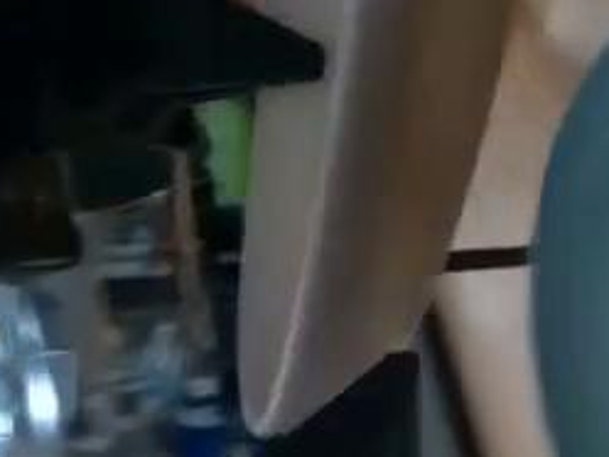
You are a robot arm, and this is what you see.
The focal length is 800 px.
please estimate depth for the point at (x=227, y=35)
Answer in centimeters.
Approx. 25.9 centimeters.
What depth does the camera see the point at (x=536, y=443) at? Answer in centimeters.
Approx. 42.4 centimeters.
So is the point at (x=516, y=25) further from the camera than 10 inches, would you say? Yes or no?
Yes.
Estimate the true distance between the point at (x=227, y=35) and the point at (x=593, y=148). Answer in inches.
Approx. 4.8 inches.
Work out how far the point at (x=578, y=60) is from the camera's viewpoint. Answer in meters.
Approx. 0.366 meters.
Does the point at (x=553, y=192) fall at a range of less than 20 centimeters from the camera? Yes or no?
No.
